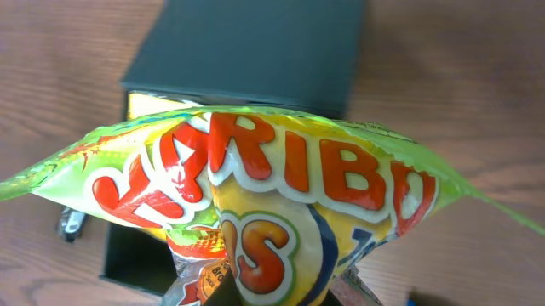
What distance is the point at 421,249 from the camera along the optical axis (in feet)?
0.868

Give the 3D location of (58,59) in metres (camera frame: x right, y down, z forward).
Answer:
(-0.281, -0.122, 0.363)

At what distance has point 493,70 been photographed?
0.819ft

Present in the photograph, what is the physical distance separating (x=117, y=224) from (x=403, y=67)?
0.312 metres

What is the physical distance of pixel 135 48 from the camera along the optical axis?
1.100 feet

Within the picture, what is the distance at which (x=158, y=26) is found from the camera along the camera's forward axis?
0.282m

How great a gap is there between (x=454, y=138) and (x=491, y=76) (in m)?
0.065

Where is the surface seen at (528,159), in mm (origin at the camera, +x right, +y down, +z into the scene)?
(230, 7, 244)

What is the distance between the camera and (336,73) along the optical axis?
0.713 feet

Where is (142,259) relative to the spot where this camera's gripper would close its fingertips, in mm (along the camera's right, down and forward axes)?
(-130, 76, 187)

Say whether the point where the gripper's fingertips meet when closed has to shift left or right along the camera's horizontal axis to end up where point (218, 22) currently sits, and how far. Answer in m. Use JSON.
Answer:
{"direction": "left", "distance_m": 0.051}

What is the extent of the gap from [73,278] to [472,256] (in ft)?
1.524

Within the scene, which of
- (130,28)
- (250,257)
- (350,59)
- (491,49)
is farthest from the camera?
(130,28)

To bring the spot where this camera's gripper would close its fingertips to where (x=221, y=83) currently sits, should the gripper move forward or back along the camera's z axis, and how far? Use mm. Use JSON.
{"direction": "forward", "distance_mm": 135}

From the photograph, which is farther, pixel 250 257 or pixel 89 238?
pixel 89 238

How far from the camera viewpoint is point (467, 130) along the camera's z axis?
0.254 m

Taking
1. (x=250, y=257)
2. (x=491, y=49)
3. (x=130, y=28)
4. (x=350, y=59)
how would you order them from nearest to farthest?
(x=250, y=257) → (x=350, y=59) → (x=491, y=49) → (x=130, y=28)

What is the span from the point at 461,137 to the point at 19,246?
56.1cm

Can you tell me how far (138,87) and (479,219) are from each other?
1.091 feet

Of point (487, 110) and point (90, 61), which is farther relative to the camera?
point (90, 61)

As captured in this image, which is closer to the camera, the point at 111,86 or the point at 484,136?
the point at 484,136

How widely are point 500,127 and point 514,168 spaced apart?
0.039m

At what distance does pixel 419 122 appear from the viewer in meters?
0.264

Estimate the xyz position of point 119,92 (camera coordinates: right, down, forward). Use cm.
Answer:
(-18.7, -7.4, 34.1)

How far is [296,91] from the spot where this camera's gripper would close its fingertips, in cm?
14.8

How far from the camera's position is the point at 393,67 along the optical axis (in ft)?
0.883

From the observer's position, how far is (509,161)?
0.810 feet
